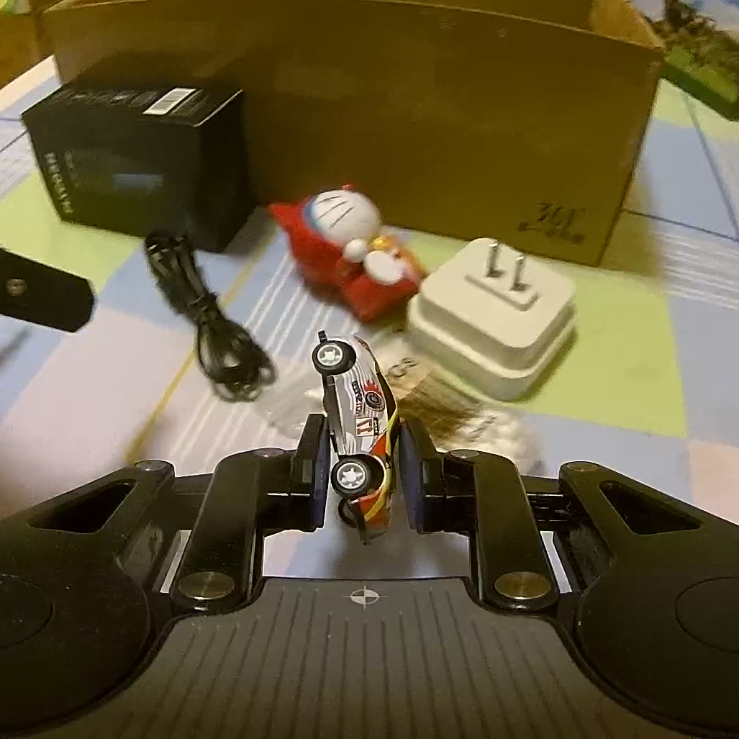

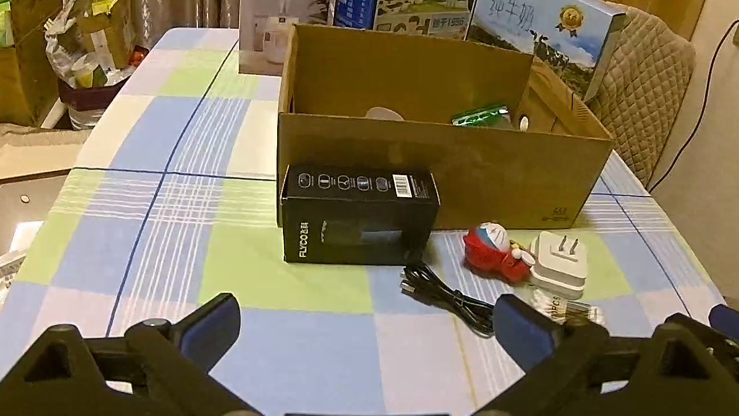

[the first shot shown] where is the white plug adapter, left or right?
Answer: right
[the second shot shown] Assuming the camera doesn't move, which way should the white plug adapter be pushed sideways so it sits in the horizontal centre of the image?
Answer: left
